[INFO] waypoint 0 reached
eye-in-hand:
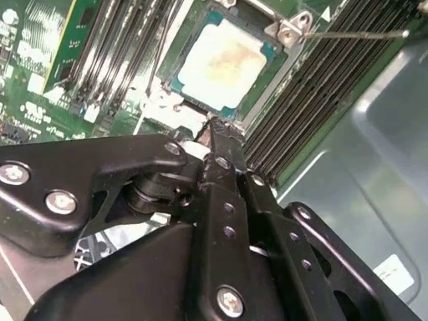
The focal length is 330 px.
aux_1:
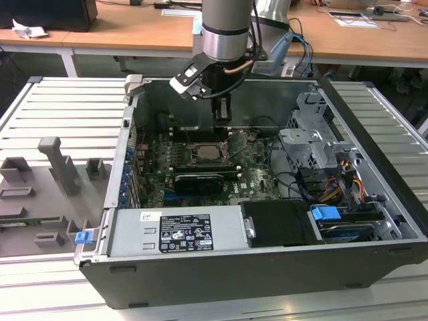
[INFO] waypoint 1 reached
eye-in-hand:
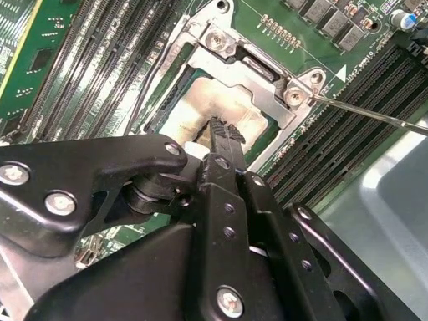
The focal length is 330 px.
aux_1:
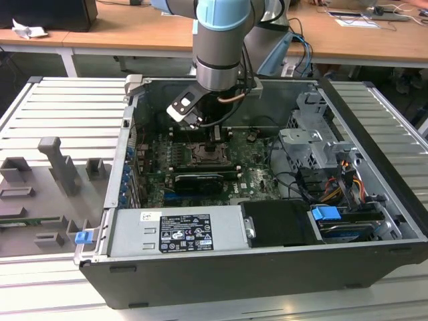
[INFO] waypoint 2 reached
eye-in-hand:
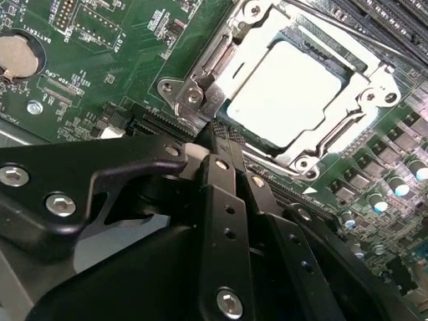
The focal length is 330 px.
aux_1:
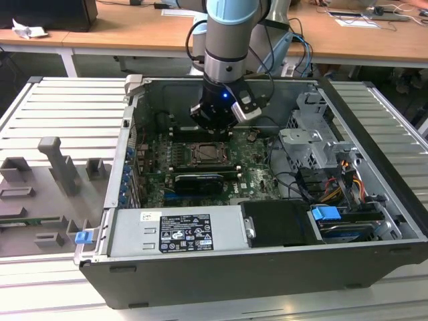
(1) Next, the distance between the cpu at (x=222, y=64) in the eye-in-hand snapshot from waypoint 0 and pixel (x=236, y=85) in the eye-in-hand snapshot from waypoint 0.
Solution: 1.5cm
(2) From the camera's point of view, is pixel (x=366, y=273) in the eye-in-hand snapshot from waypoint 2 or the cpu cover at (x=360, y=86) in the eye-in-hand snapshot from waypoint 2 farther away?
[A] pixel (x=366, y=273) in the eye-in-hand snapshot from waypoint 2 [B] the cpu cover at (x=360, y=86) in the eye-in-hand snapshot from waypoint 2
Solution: B
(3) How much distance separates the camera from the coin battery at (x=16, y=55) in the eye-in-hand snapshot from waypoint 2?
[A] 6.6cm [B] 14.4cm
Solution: B
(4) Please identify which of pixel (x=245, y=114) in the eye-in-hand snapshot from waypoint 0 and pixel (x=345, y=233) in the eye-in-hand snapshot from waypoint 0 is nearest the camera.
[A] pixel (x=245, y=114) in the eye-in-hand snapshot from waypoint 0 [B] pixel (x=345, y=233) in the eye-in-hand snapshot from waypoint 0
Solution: B
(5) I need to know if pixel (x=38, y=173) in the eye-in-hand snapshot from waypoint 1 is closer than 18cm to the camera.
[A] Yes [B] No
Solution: A
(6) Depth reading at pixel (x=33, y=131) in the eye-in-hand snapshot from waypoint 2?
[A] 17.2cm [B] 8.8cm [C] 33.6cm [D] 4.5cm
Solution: A
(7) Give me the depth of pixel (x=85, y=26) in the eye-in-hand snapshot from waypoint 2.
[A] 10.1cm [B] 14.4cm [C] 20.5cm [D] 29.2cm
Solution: B
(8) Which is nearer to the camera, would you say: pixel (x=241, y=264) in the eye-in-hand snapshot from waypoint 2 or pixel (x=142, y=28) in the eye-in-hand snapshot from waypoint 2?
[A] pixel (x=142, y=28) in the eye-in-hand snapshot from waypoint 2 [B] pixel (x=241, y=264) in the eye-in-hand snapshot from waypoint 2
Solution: B
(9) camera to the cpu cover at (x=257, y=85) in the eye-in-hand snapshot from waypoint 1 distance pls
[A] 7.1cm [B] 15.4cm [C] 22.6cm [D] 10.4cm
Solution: B
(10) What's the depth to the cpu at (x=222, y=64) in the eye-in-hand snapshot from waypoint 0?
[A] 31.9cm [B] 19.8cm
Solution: B
